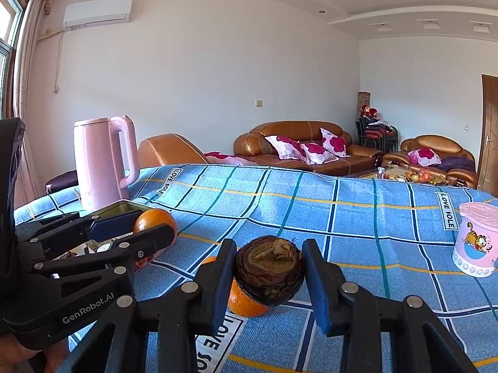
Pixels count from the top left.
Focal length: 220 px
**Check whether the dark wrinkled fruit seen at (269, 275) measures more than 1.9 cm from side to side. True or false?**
true

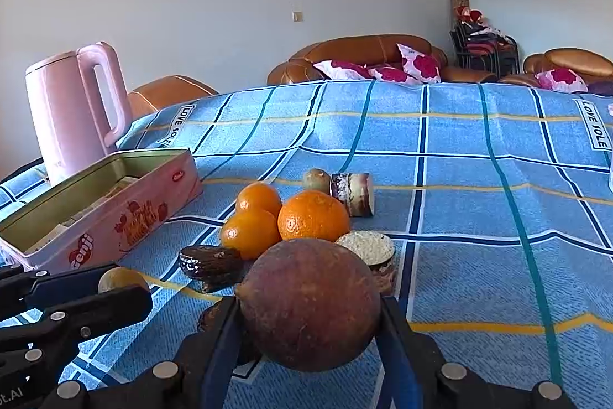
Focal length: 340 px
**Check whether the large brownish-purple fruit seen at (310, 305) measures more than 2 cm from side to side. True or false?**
true

